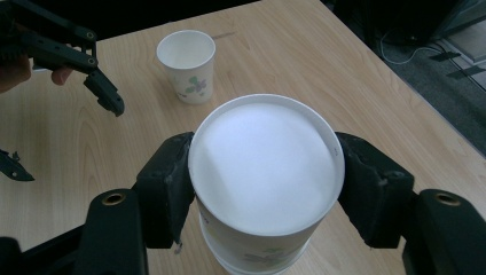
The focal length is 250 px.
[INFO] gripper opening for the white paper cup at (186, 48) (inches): 2
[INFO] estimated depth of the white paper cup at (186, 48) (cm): 34
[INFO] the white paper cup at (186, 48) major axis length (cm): 9
